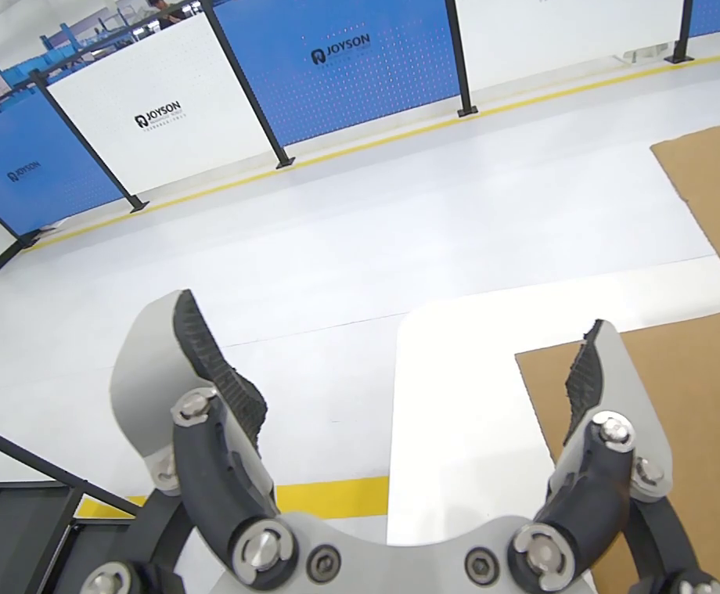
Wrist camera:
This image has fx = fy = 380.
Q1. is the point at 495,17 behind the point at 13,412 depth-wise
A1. Yes.

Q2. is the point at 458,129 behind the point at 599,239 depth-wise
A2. Yes.

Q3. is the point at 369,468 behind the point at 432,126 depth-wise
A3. No.

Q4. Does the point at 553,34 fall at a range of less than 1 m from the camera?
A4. No.

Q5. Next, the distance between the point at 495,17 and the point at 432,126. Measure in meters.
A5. 0.74 m.

